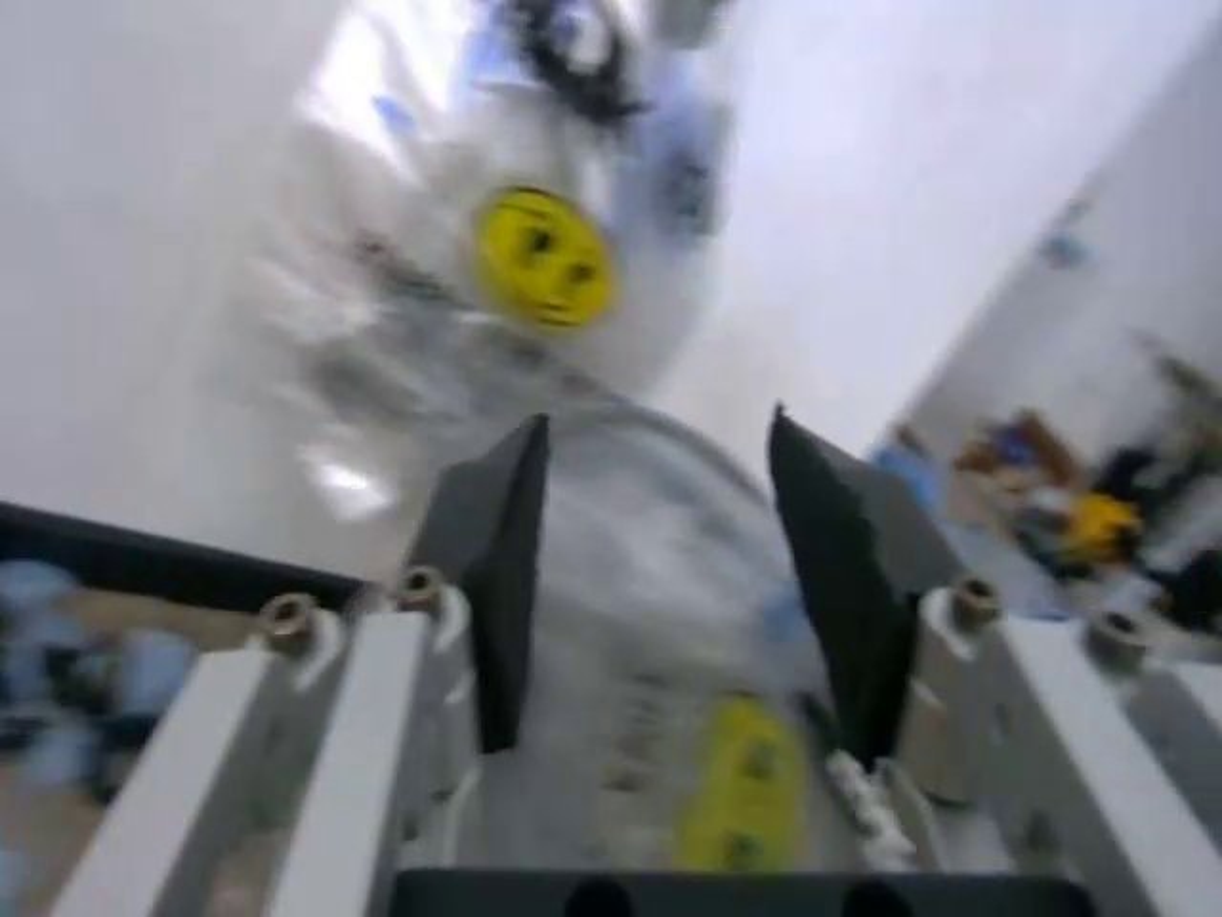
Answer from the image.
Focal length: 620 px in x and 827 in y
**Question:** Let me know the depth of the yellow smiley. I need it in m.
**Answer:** Roughly 0.405 m.

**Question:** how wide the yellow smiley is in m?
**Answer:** Roughly 0.091 m.

